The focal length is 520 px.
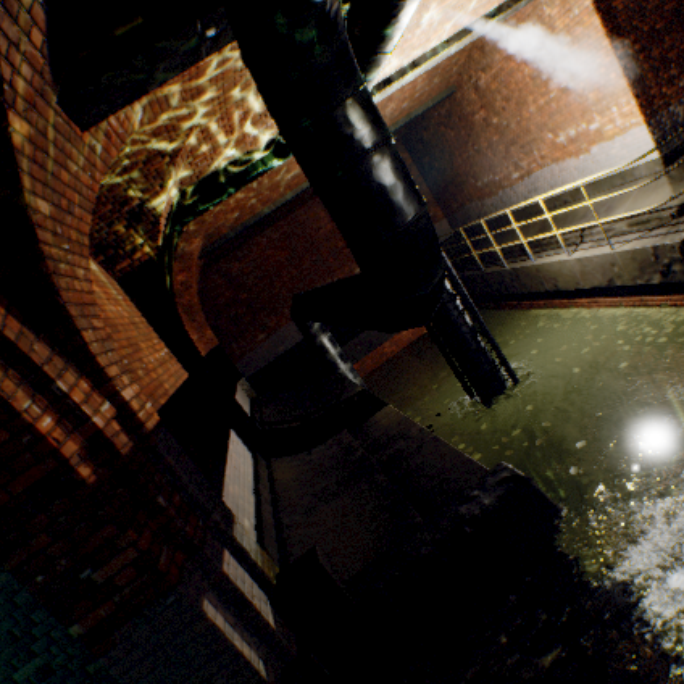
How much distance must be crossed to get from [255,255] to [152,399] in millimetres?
13612

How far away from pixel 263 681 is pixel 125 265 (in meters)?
6.15

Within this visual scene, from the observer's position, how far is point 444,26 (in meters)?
8.63

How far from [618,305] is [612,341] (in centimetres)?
113

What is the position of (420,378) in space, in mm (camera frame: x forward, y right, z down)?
(17317, 2679, 1304)

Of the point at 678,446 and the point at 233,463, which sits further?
the point at 678,446

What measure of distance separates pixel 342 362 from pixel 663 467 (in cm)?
777

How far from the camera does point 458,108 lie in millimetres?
14732

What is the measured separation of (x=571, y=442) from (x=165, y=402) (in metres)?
10.9

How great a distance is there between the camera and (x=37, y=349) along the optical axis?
10.6 ft

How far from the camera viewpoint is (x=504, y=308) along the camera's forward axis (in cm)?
1405

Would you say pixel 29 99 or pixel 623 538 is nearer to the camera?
pixel 29 99

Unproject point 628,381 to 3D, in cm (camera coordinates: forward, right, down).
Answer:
(1071, 617, 88)

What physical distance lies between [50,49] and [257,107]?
14.2 feet

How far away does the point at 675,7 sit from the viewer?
9.67 metres

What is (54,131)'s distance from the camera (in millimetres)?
3541

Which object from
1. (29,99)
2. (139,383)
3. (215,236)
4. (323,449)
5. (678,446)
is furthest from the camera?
(215,236)

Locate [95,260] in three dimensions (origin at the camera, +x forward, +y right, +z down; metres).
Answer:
(7.49, -3.37, -1.07)

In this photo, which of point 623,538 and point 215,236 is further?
point 215,236

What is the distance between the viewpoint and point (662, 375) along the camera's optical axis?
9.56m

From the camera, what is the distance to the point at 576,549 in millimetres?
3447

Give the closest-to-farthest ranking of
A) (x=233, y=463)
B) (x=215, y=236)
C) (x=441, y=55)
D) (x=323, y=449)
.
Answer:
(x=233, y=463)
(x=323, y=449)
(x=441, y=55)
(x=215, y=236)

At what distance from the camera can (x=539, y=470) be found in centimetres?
970
